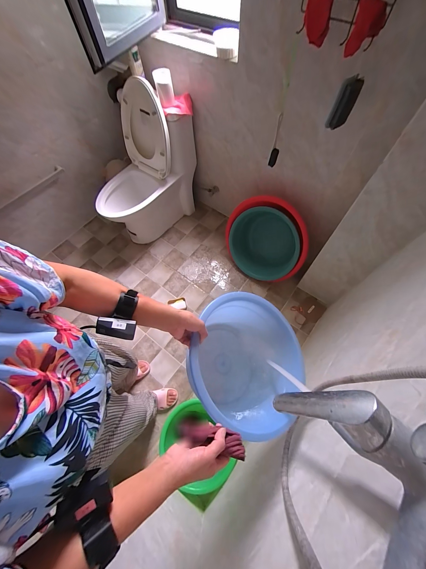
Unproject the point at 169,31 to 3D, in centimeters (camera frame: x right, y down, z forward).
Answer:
(-20.7, -121.5, 105.7)

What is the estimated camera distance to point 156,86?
44.12 inches

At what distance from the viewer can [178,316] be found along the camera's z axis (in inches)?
18.61

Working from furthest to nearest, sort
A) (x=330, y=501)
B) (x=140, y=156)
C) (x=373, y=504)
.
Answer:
(x=140, y=156), (x=330, y=501), (x=373, y=504)

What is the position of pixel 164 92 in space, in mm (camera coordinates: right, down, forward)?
(-251, -986, 1127)

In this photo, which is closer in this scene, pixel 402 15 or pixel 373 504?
pixel 373 504

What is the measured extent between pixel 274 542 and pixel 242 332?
1.499 feet

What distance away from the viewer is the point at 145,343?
1366mm

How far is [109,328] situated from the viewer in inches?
15.90

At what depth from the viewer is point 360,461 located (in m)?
0.34

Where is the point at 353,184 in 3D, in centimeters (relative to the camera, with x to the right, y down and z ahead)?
(64.8, -46.2, 101.7)

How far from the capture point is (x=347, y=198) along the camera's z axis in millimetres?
1083

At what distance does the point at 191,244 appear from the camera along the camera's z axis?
5.569ft

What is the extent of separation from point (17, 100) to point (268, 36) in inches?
48.92

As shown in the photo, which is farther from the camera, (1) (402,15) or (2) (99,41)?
(2) (99,41)

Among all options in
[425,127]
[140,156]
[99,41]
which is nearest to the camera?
[425,127]

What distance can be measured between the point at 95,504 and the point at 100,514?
0.056 feet

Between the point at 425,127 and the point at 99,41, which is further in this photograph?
the point at 99,41

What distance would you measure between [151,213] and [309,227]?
108.6cm

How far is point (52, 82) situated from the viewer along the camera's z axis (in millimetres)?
1200

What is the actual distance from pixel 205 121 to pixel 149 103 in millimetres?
339

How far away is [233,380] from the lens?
0.69 meters

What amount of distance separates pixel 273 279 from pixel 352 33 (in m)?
1.04
